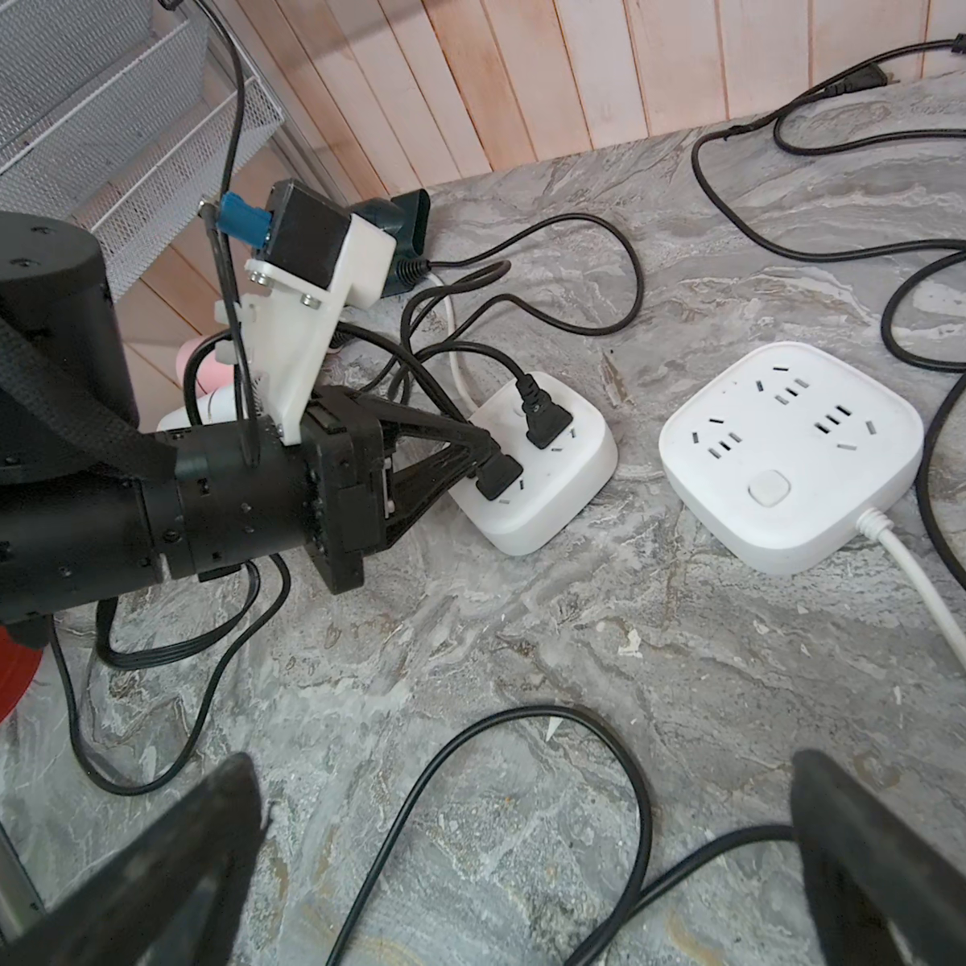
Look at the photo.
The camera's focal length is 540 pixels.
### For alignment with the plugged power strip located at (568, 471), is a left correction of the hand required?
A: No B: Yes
A

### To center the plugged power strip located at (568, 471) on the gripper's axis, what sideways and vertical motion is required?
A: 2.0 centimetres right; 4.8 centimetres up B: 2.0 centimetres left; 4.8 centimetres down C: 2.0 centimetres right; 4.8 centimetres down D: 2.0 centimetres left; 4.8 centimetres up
C

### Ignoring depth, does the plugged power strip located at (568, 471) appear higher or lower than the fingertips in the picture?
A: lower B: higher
B

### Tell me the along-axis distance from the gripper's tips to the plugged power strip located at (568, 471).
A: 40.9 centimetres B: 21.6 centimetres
B

